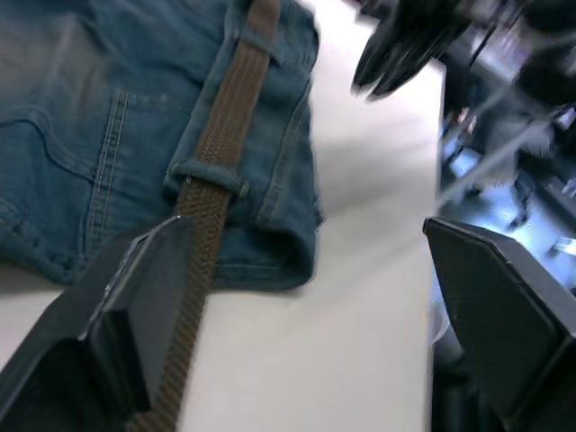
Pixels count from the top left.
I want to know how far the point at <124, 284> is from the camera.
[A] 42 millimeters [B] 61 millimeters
B

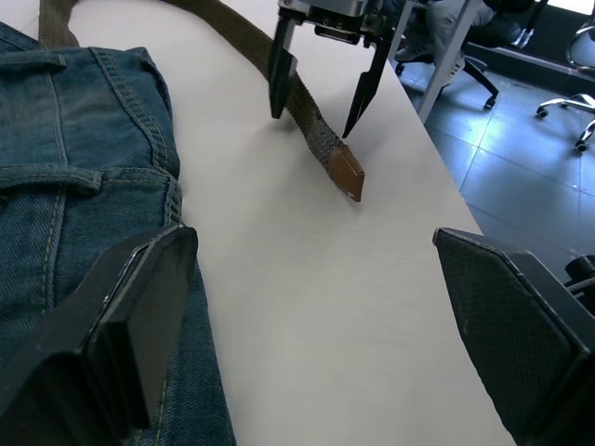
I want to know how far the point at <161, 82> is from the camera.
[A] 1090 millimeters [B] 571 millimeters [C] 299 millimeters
C

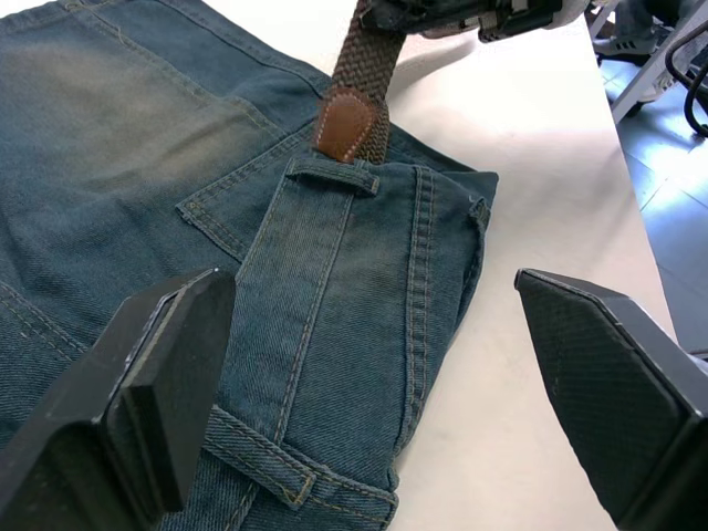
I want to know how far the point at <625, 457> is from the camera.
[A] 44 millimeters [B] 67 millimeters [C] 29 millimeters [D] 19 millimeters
B

